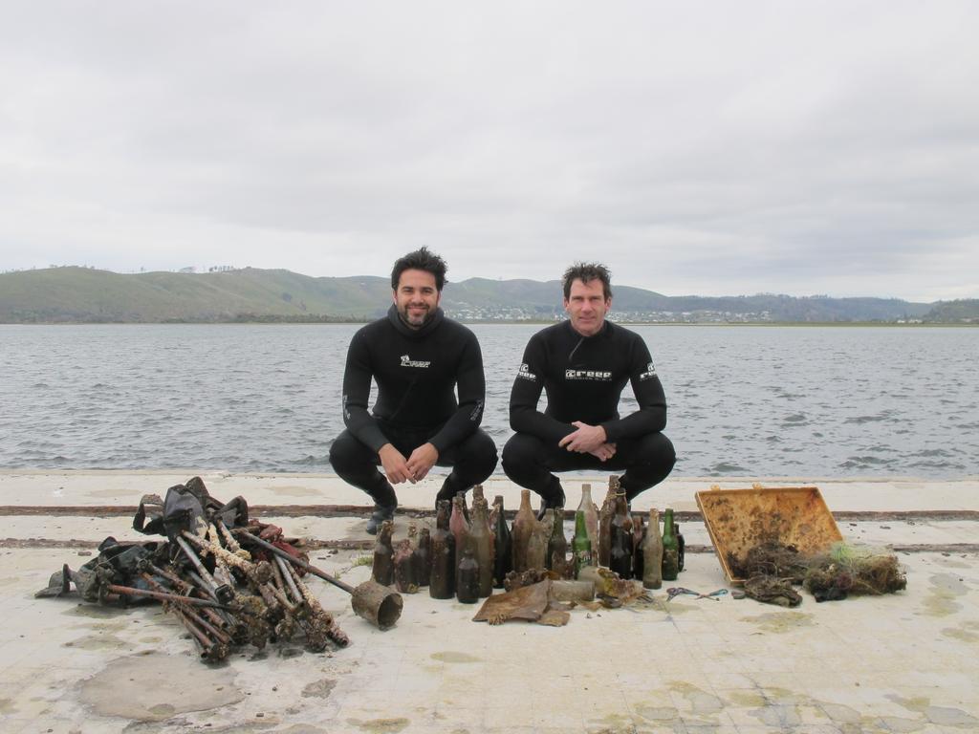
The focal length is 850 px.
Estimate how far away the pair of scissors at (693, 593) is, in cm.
498.4
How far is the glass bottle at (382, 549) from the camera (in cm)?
512.1
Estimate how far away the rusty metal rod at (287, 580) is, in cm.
461.3
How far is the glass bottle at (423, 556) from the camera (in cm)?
519.5
